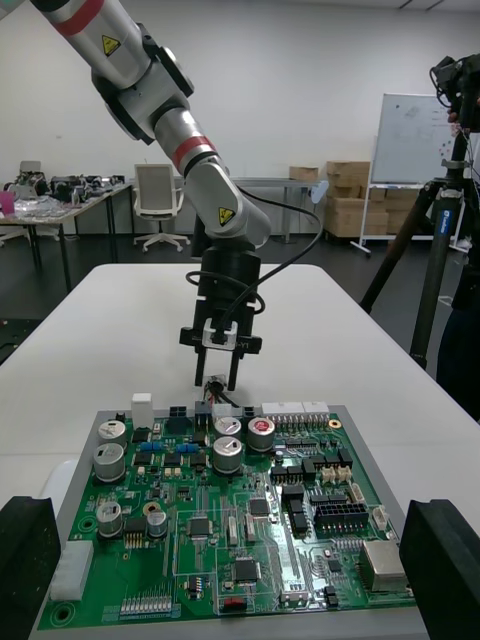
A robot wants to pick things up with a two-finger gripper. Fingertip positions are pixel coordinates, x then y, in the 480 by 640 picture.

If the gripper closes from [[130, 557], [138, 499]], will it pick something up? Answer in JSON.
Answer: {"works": true}

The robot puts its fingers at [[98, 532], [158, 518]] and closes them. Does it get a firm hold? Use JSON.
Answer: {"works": false, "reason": "finger_hits_object"}

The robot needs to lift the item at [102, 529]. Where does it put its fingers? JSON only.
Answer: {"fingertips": [[125, 556], [139, 501]]}

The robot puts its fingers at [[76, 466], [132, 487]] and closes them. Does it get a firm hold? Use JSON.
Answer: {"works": true}

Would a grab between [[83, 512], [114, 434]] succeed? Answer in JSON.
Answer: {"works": false, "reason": "blocked"}

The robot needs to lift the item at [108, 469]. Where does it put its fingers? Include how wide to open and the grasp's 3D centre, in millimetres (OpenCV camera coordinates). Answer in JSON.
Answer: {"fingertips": [[76, 478], [143, 461]], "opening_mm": 40, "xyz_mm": [-75, 90, 237]}

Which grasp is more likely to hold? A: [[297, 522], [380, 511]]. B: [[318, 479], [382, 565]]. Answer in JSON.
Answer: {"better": "A", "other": "blocked"}

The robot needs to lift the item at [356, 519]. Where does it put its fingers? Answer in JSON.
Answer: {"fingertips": [[294, 518], [386, 518]]}

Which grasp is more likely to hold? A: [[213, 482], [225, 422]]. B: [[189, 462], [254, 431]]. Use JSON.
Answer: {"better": "A", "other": "blocked"}

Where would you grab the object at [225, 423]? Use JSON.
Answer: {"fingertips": [[179, 459], [274, 469]]}

